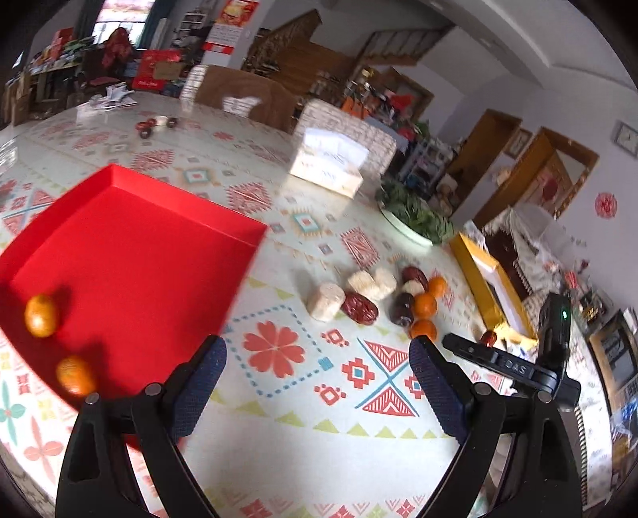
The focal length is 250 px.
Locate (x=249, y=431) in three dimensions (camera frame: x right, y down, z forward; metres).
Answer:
(-0.050, 0.117, 0.143)

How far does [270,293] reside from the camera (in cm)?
24.0

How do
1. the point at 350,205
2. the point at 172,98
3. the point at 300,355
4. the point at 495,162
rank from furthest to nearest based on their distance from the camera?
the point at 495,162 → the point at 172,98 → the point at 350,205 → the point at 300,355

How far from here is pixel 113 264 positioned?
0.553 ft

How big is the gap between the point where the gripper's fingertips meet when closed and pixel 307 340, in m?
0.097

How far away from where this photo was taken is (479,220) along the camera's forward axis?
2432 millimetres

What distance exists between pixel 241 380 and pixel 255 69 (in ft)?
12.597

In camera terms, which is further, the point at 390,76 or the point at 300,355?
the point at 390,76

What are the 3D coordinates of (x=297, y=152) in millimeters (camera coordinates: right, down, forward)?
(-39, -217, 419)

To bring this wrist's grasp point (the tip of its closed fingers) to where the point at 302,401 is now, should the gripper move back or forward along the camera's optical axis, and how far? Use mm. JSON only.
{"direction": "forward", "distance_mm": 47}

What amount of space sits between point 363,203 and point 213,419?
0.476 metres

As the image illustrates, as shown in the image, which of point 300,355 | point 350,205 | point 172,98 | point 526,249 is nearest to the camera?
point 300,355

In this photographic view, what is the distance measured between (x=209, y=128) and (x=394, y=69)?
4.576m

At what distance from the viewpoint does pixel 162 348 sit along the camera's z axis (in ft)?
0.496

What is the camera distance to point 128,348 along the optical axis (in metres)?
0.136

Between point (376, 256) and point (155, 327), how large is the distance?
1.043 ft

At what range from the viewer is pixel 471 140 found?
289.9cm

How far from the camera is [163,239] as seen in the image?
0.706 ft

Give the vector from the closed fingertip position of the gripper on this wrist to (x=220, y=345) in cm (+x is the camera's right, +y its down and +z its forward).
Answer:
(-4.4, 0.0, -2.9)

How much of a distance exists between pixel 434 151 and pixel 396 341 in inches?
158.80

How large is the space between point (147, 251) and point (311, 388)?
7.87 inches

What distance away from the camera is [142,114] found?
1.307ft

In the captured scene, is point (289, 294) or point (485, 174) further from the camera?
point (485, 174)

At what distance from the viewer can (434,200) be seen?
3.318m

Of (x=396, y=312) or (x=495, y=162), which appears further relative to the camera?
(x=495, y=162)

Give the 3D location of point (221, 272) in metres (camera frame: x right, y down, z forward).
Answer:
(-0.095, 0.004, 0.226)

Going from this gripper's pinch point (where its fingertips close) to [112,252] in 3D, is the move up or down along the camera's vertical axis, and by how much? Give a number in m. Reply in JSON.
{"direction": "up", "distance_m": 0.050}
